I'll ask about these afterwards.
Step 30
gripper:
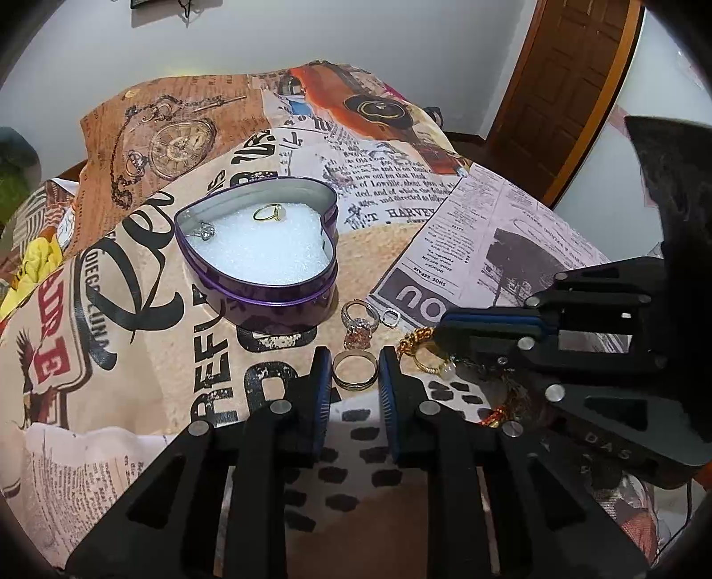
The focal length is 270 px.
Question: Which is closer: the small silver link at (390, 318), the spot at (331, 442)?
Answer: The spot at (331, 442).

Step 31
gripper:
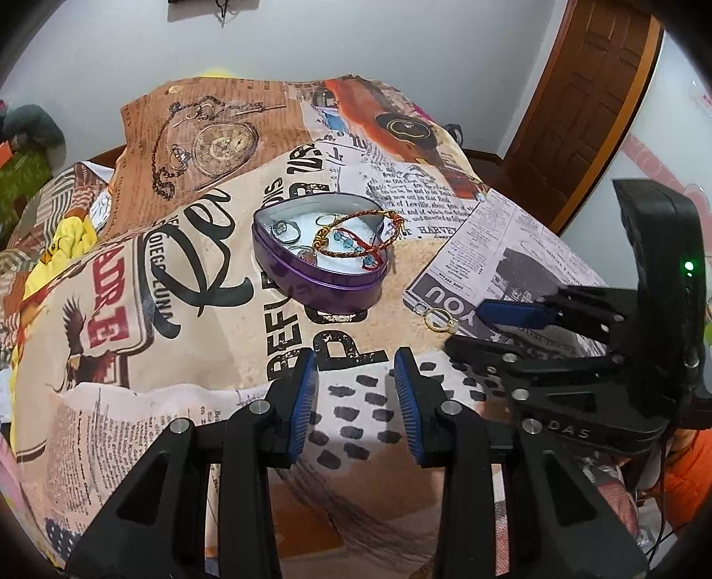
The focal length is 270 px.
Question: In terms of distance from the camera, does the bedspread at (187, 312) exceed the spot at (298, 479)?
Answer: Yep.

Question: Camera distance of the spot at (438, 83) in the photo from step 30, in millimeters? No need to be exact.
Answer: About 1339 millimeters.

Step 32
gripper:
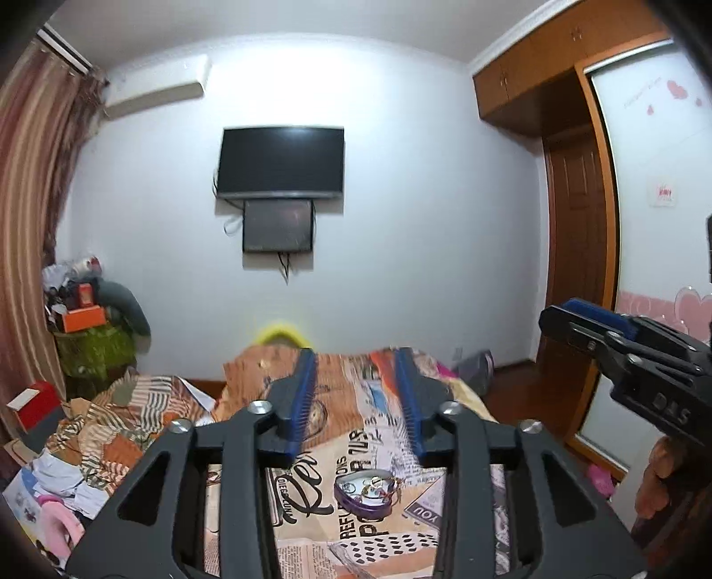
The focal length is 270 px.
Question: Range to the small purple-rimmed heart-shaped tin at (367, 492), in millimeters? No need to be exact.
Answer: About 348 millimeters.

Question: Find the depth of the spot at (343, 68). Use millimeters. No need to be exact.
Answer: About 1429 millimeters.

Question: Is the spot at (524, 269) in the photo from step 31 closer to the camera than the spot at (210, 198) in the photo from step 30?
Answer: Nope.

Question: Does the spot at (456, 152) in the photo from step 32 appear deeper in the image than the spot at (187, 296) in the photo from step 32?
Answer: Yep.

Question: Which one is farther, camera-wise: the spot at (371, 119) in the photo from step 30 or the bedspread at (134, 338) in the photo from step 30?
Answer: The spot at (371, 119) in the photo from step 30.

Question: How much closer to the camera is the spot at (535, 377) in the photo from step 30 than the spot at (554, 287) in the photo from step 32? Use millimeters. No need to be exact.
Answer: 1724 millimeters.

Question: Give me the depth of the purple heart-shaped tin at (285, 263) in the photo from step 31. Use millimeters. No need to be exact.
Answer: About 166 millimeters.

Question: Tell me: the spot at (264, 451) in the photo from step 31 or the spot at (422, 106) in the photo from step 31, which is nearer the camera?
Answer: The spot at (264, 451) in the photo from step 31.

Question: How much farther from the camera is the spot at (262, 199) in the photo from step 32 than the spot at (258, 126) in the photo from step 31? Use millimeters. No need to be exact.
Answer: 987 millimeters.

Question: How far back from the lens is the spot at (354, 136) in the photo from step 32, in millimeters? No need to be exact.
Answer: About 1521 millimeters.

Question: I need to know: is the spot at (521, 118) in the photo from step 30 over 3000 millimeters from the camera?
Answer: Nope.

